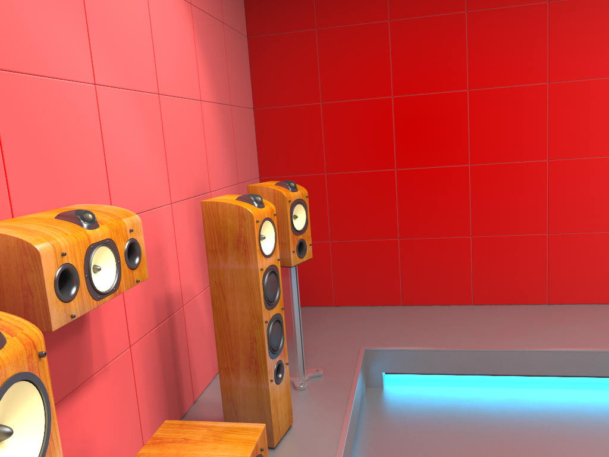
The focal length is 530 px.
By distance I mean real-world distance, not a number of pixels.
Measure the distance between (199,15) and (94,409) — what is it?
209cm

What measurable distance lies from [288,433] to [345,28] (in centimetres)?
264

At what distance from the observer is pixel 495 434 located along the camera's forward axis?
8.56 ft

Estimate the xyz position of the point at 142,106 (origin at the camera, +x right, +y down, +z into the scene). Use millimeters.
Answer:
(-686, -518, 2233)

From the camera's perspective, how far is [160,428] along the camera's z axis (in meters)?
1.72

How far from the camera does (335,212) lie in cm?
385

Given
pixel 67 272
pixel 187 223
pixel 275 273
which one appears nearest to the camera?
pixel 67 272

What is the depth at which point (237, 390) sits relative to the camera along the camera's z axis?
2.19m

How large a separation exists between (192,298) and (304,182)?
4.90ft

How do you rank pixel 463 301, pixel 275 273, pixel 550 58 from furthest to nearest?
pixel 463 301
pixel 550 58
pixel 275 273

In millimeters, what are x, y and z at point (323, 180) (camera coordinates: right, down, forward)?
(140, -347, 3824)

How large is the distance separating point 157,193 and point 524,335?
7.50 ft

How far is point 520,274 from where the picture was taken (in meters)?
3.67

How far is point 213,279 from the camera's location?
6.98 feet

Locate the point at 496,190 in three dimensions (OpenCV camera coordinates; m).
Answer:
(1.32, -0.26, 3.61)

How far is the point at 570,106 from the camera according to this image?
3.43 meters

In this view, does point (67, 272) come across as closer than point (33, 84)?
Yes

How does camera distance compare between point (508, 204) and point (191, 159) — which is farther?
point (508, 204)

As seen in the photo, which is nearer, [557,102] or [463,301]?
[557,102]

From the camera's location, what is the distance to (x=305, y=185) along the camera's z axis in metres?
3.86

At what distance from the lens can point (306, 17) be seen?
12.0 feet

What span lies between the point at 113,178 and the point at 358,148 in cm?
210

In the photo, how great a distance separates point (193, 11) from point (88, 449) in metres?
2.17
